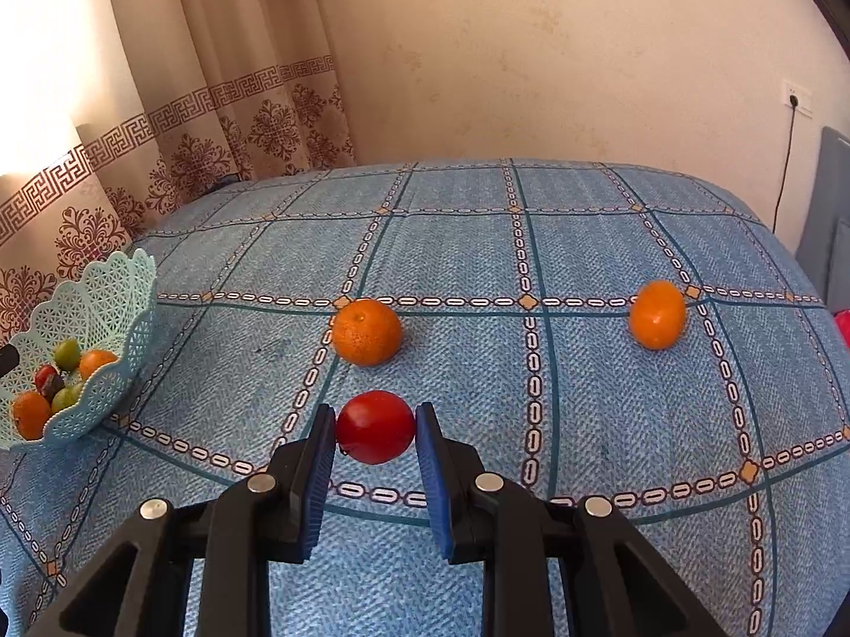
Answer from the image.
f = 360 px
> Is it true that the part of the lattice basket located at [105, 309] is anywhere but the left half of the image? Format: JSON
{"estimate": "no"}
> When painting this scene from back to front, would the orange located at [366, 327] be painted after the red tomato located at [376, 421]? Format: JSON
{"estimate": "no"}
